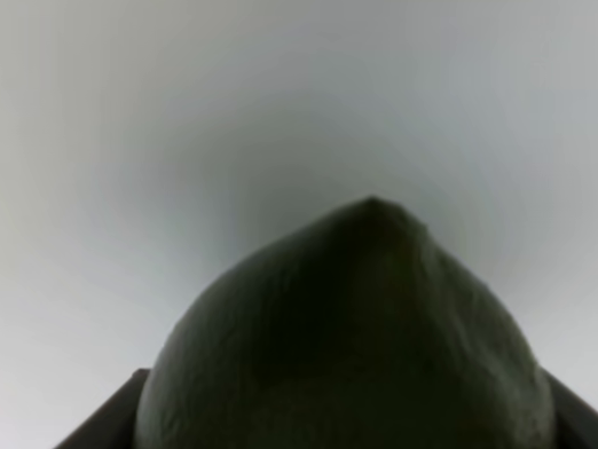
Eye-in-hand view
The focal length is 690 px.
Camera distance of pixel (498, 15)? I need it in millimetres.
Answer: 121 mm
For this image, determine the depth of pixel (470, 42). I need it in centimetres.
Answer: 12.4 cm
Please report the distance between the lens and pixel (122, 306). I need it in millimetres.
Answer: 149 mm
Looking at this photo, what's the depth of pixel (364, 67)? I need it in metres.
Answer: 0.126 m
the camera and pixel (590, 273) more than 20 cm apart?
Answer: No
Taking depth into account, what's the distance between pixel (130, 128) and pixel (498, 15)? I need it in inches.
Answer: 2.8 in
